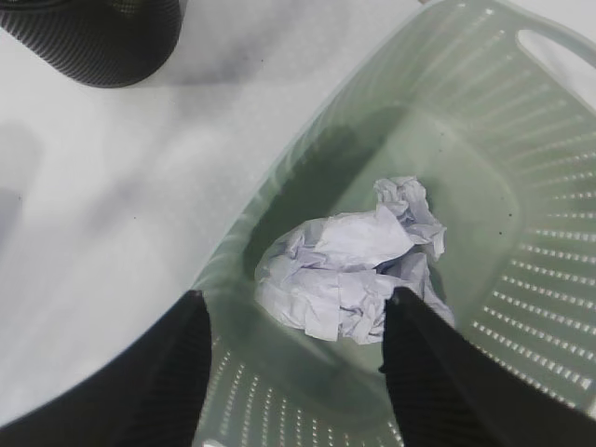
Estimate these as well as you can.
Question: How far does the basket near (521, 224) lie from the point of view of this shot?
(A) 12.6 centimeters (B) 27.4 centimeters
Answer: (B)

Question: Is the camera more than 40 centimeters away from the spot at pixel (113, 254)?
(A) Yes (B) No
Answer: (B)

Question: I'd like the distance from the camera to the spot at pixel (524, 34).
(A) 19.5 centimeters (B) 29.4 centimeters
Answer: (A)

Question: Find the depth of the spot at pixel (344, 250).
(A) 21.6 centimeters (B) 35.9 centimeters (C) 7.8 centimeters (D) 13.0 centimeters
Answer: (A)

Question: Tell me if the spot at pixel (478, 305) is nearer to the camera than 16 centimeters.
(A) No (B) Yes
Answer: (A)

